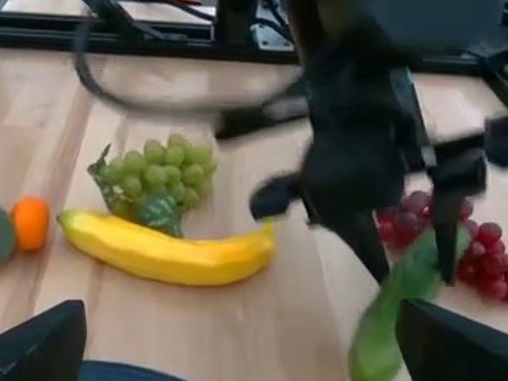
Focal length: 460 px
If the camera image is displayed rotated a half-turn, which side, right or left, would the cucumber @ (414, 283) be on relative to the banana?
left
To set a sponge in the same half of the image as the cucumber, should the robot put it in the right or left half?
right
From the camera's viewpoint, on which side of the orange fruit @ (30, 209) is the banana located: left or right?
right
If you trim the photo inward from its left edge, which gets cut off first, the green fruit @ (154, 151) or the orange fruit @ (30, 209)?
the orange fruit
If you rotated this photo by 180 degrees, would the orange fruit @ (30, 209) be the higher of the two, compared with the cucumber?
no
